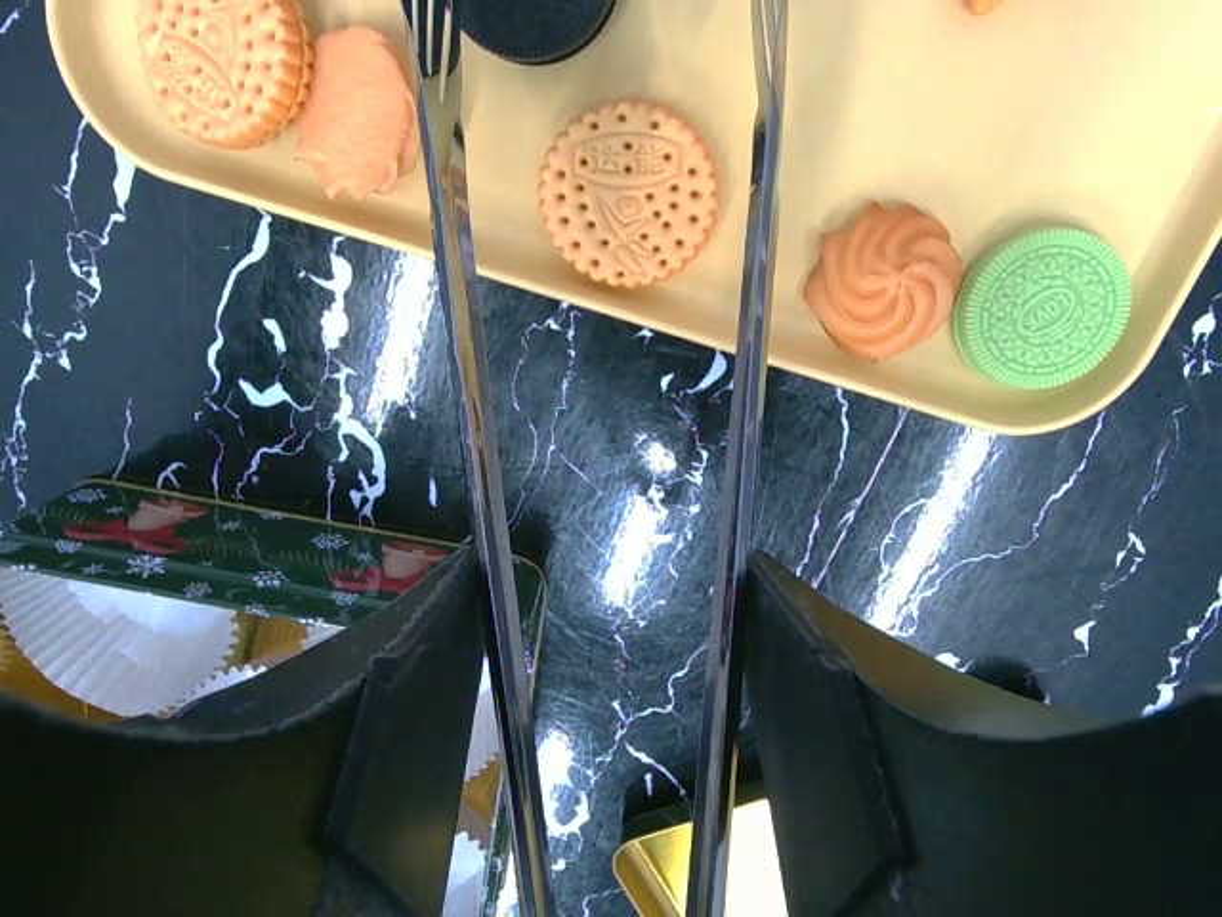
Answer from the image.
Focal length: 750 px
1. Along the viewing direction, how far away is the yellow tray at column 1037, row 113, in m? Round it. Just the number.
0.19
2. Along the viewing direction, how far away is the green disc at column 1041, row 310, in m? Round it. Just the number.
0.20
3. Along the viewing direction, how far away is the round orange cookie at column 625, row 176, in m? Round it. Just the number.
0.20
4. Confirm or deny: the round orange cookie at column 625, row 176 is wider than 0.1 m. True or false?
false
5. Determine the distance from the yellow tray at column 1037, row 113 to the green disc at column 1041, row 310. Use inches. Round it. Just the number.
2
